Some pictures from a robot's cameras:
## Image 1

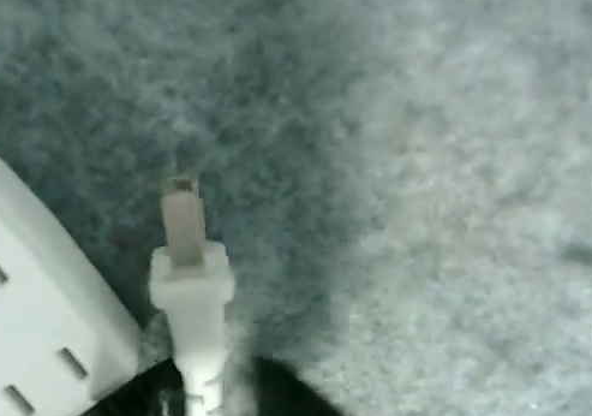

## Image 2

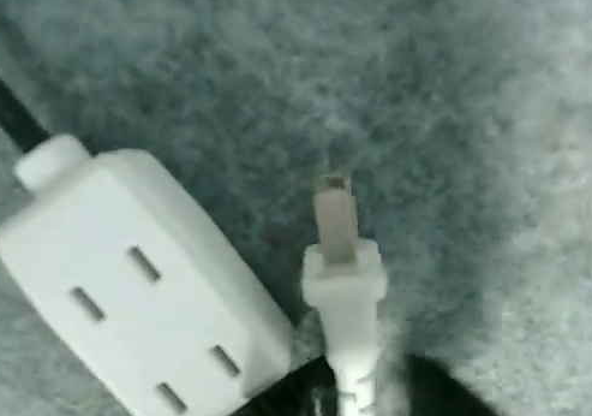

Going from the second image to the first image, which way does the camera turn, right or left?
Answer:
right
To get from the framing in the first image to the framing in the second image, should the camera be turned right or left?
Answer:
left
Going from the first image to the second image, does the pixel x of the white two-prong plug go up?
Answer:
yes
